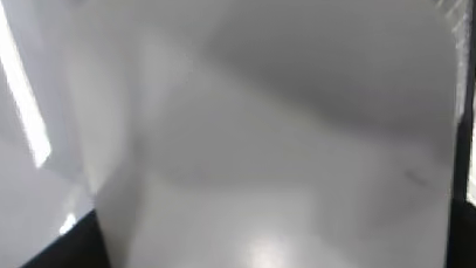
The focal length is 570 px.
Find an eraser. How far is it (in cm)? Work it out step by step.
Position in the image: (273, 190)
Opposite edges: (102, 189), (449, 189)
Apparent span = 449 - 102 = 347 px
True span ~ 5.9 cm
Distance = focal length * true span / apparent span = 570 * 5.9 / 347 = 9.7 cm
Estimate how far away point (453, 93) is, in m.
0.09
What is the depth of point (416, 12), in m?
0.09
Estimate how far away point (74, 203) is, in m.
0.14
